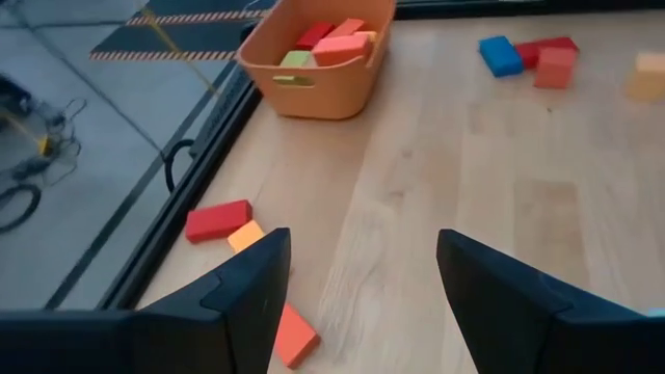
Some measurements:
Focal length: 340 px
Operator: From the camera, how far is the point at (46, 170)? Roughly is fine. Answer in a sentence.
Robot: Measured from the camera, the point at (46, 170) is 1.8 m away.
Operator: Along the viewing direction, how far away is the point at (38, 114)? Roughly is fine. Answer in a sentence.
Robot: The scene depth at the point at (38, 114) is 2.2 m.
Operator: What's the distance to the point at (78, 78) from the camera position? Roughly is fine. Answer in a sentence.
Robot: The distance between the lens and the point at (78, 78) is 2.4 m.
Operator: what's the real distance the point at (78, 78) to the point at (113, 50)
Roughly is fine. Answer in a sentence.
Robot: In the real scene, the point at (78, 78) and the point at (113, 50) are separated by 0.4 m, point to point.
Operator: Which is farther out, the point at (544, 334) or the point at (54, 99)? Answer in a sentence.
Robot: Of the point at (544, 334) and the point at (54, 99), the camera is farther from the point at (54, 99).
